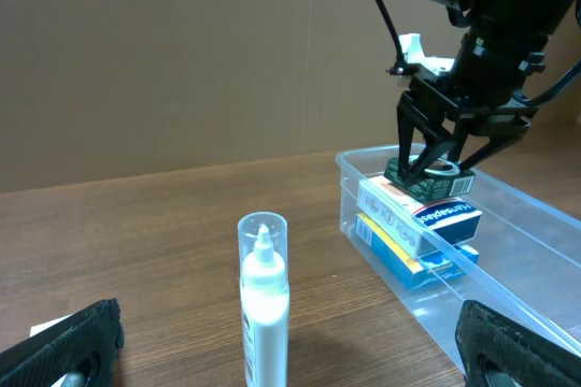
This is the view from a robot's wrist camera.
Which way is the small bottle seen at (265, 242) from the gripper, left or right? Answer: Left
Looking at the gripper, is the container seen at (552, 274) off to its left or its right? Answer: Right
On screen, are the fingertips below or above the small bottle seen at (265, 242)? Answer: Below
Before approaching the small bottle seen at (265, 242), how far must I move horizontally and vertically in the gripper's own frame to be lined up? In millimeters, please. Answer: Left: 14 mm; down: 36 mm
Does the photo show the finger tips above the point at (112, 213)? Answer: No
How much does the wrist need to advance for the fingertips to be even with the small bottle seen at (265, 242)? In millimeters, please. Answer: 90 mm
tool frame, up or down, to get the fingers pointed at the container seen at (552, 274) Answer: Down
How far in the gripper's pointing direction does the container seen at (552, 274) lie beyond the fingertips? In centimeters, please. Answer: 23 cm
